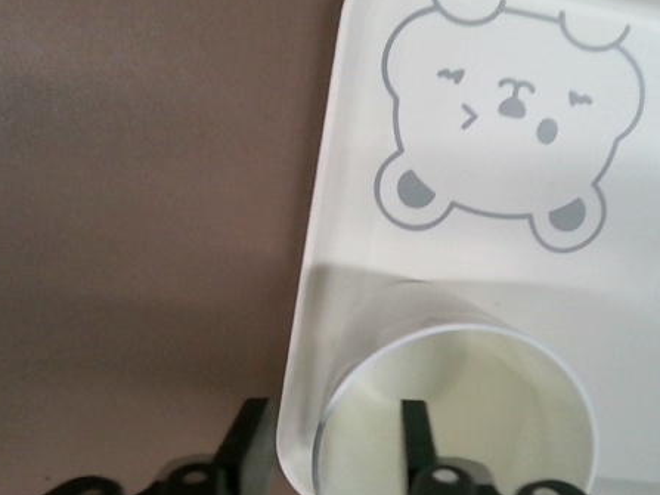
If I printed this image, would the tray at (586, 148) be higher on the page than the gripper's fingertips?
Yes.

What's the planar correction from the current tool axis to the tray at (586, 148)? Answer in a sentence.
Aligning the claw with the tray in the gripper's own frame takes 94 mm right and 91 mm up.

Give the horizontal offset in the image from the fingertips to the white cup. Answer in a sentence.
The side offset from the fingertips to the white cup works out to 59 mm right.

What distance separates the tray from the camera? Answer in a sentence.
The camera's distance to the tray comes out to 221 mm.

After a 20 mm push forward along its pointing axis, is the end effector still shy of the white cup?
yes

